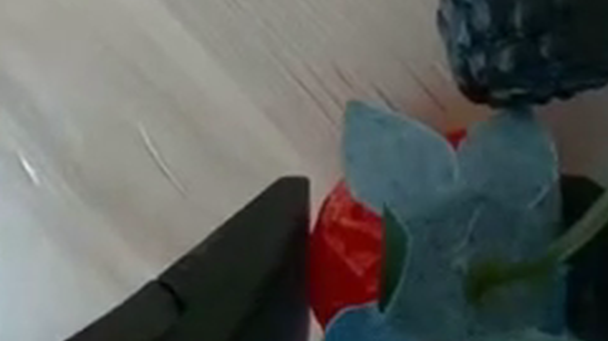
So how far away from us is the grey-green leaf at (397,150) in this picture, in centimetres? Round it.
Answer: Approximately 9 cm.
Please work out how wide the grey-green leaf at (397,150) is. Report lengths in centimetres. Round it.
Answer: 1 cm or so.
